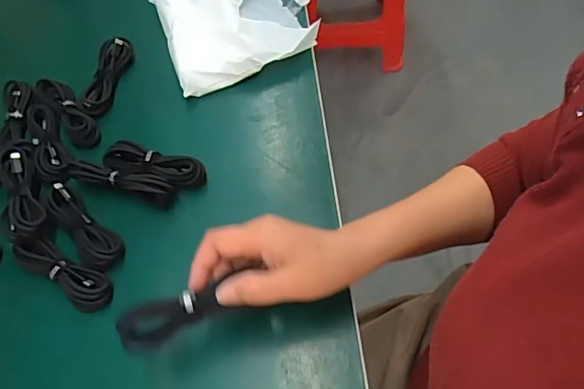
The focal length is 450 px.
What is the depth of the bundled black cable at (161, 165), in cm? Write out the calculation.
Edges: (108, 148), (206, 179)
Physical size: about 10.6 cm
Apparent size = sqrt((206 - 108)^2 + (179 - 148)^2) = 103 px
Distance from the camera = focal length * physical size / apparent size = 450 * 10.6 / 103 = 46.3 cm
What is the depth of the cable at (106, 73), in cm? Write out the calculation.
Edges: (126, 39), (88, 115)
Physical size: about 9.9 cm
Apparent size = sqrt((126 - 88)^2 + (115 - 39)^2) = 85 px
Distance from the camera = focal length * physical size / apparent size = 450 * 9.9 / 85 = 52.4 cm
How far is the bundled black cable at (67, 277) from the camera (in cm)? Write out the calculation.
Edges: (13, 244), (110, 303)
Physical size: about 10.5 cm
Apparent size = sqrt((110 - 13)^2 + (303 - 244)^2) = 114 px
Distance from the camera = focal length * physical size / apparent size = 450 * 10.5 / 114 = 41.4 cm
